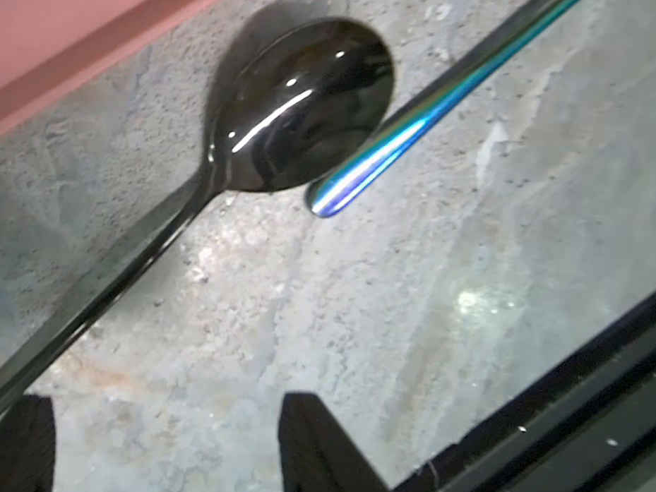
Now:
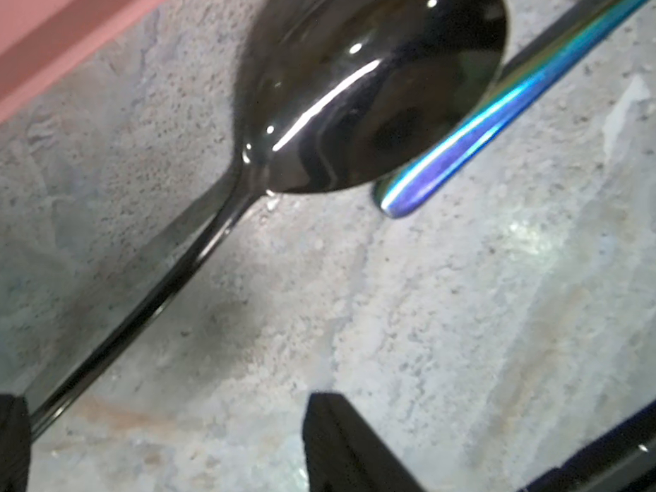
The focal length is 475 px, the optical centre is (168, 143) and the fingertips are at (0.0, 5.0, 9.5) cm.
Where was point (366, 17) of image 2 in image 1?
[296, 60]
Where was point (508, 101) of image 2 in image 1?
[405, 134]
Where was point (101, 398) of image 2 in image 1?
[85, 356]
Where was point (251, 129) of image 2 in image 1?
[216, 138]
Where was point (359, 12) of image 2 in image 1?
[290, 56]
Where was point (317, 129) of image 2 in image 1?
[264, 142]
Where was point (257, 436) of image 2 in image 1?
[212, 399]
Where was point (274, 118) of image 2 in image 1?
[233, 128]
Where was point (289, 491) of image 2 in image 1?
[236, 453]
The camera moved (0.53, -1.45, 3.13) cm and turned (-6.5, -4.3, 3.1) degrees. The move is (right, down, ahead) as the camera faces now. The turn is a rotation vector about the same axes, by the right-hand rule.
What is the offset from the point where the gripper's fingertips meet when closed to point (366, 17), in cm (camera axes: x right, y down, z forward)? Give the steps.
Same point in image 1: (296, 60)
Lens distortion: small
Without the rotation = (296, 60) rotated by (6.5, 4.3, -3.1) degrees = (333, -8)
Parallax in x = 333 - 366 = -33 px
Pixels from centre = 333 - 168 = 165 px
Depth = (focal length × move right - pixels from centre × move ahead) / parallax = (475 × 0.53 - 165 × 3.13) / (-33) = (251.75 - 516.45) / (-33) = -264.7 / (-33) = 8.0 cm
Right of the camera = (x - centre x) × depth / focal length = (366 - 168) × 8.0 / 475 = 3.3 cm
Down from the camera = (y - centre y) × depth / focal length = (17 - 143) × 8.0 / 475 = -2.1 cm
Offset = (right, down, depth) - fingertips = (3.3, -2.1, 8.0) - (0.0, 5.0, 9.5) = (3.3, -7.1, -1.5) cm
Would the fingertips close on that exact spot? no
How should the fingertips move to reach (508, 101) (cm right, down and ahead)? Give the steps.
Same point in image 1: (405, 134)
Lens distortion: small
Without the rotation = (405, 134) rotated by (6.5, 4.3, -3.1) degrees = (452, 64)
Parallax in x = 452 - 508 = -56 px
Pixels from centre = 452 - 168 = 284 px
Depth = (focal length × move right - pixels from centre × move ahead) / parallax = (475 × 0.53 - 284 × 3.13) / (-56) = (251.75 - 888.92) / (-56) = -637.17 / (-56) = 11.4 cm
Right of the camera = (x - centre x) × depth / focal length = (508 - 168) × 11.4 / 475 = 8.2 cm
Down from the camera = (y - centre y) × depth / focal length = (101 - 143) × 11.4 / 475 = -1.0 cm
Offset = (right, down, depth) - fingertips = (8.2, -1.0, 11.4) - (0.0, 5.0, 9.5) = (8.2, -6.0, 1.9) cm
Would the fingertips close on that exact spot? no
